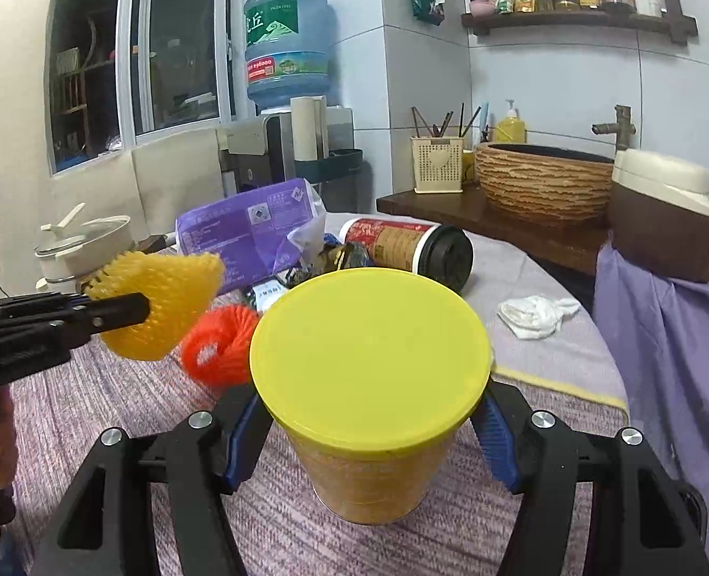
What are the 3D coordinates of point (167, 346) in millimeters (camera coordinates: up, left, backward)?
(-37, 117, -179)

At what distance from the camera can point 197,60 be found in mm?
864

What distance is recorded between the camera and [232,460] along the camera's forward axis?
69 millimetres

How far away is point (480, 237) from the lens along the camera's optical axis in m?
0.529

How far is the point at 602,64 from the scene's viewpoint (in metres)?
0.550

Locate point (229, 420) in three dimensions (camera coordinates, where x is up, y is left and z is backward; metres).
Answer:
(-0.036, 0.034, -0.080)

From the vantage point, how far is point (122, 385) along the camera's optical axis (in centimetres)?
27.3

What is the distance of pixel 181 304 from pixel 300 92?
0.853 meters

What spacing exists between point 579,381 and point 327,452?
26.9cm

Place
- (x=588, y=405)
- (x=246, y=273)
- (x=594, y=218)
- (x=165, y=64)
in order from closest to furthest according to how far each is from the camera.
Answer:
(x=588, y=405) < (x=246, y=273) < (x=594, y=218) < (x=165, y=64)

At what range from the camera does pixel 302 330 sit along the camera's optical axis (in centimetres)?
9.8

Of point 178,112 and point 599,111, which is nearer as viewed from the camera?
point 599,111

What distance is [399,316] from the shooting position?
0.326 ft

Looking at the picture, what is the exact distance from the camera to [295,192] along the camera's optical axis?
337 millimetres

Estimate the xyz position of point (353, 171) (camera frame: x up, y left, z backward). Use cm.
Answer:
(31.6, 0.5, -85.6)

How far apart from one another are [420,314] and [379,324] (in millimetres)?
13

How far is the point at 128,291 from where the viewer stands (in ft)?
0.518

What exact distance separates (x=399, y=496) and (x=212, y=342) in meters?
0.224

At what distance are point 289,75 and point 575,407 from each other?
94.8 centimetres

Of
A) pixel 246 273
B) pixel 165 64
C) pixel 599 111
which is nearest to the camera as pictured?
pixel 246 273

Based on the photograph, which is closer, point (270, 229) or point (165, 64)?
point (270, 229)

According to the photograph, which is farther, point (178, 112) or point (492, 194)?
point (178, 112)

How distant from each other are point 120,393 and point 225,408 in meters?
0.282
